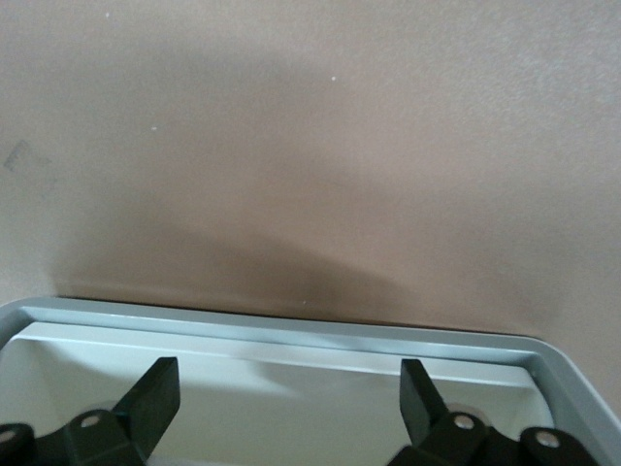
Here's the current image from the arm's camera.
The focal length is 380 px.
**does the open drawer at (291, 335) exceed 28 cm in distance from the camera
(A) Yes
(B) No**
B

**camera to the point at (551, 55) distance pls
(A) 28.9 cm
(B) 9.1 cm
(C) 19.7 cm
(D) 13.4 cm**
D

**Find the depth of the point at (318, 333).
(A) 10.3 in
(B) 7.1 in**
B

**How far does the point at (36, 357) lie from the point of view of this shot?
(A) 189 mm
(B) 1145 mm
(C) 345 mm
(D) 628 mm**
A

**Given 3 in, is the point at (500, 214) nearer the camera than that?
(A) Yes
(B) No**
B

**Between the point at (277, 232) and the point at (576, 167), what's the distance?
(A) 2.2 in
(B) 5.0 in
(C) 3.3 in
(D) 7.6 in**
B

